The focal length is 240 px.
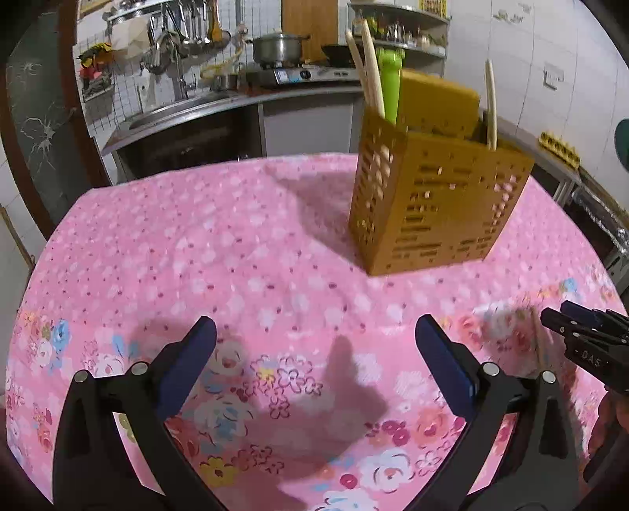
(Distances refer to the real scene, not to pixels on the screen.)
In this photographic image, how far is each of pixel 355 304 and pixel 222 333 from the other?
107mm

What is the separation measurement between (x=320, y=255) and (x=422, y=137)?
13.7 cm

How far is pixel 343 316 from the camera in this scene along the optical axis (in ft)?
0.600

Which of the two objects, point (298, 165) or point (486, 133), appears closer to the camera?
point (486, 133)

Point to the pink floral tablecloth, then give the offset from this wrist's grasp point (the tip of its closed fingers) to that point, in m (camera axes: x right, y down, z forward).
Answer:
[235,244], offset (-0.077, -0.041, 0.100)

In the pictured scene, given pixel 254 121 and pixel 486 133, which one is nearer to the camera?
pixel 486 133

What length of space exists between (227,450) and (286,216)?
0.225 m

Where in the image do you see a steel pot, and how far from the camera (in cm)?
(277,47), 81.8 cm

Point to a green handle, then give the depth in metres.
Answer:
(390,86), 0.149 metres

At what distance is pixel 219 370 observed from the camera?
148 mm

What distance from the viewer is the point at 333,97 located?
1.004 meters

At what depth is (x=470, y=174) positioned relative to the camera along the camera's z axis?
0.467 ft

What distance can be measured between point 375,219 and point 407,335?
95mm

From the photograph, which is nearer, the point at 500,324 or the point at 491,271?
the point at 500,324

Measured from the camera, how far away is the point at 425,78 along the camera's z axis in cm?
15.4

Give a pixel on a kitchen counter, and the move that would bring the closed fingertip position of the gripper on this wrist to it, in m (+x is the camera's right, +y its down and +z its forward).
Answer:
(244, 104), offset (-0.257, -0.574, 0.625)

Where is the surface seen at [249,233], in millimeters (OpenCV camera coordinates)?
(-66, -17, 240)

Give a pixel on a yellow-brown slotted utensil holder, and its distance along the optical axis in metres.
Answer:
(436,204), 0.159 metres

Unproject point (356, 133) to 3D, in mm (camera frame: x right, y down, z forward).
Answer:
(235, -650, 1225)

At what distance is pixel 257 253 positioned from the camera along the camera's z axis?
0.729 feet

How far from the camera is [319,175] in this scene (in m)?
0.321

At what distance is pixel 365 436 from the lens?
0.394 ft
